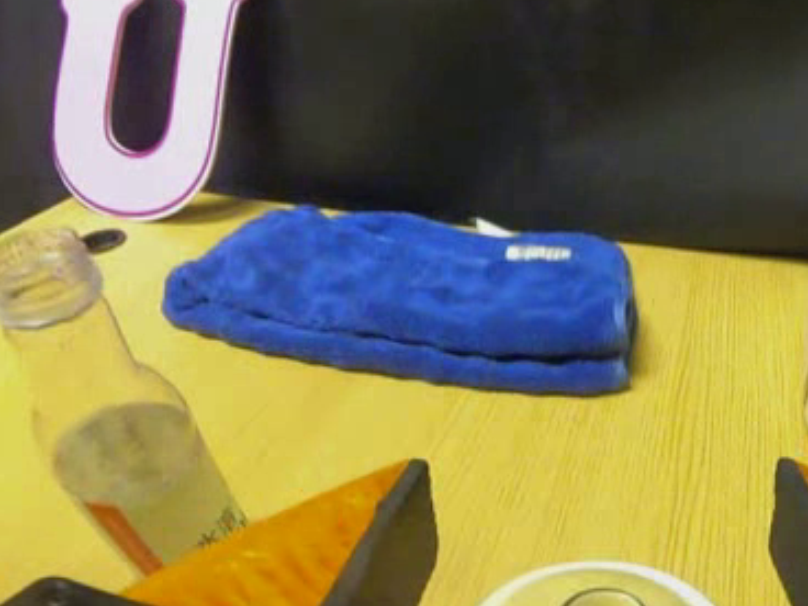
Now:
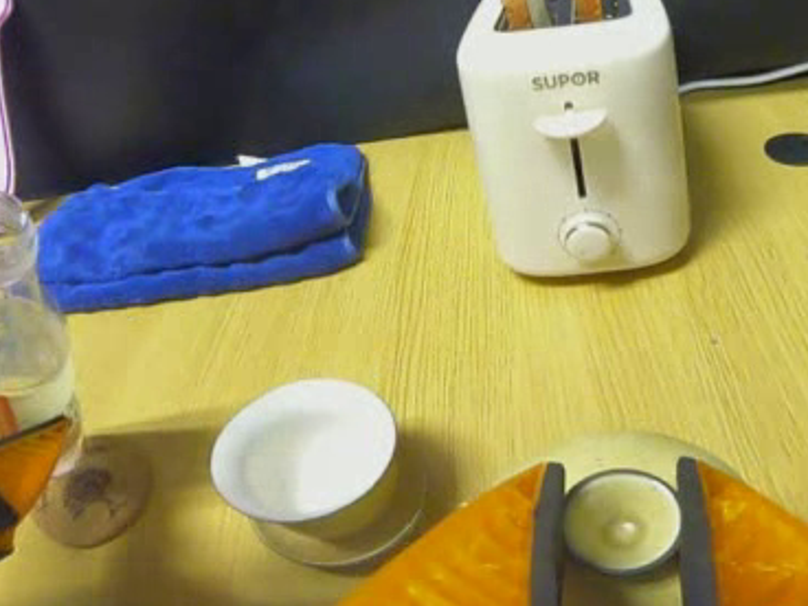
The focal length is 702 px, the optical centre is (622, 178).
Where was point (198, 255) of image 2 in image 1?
[431, 334]
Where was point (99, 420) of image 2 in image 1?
[267, 497]
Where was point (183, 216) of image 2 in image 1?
[412, 277]
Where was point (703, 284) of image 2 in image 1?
out of view
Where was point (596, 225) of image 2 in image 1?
out of view
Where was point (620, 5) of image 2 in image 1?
out of view
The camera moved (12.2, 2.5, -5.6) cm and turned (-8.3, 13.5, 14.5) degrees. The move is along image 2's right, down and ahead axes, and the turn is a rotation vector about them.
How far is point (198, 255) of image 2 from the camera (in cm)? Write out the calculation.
Same point in image 1: (431, 334)
Lens distortion: too large to triangulate
Depth by eye ≈ 45.8 cm
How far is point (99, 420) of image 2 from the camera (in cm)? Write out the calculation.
Same point in image 1: (267, 497)
Lens distortion: too large to triangulate
Depth by eye ≈ 33.1 cm
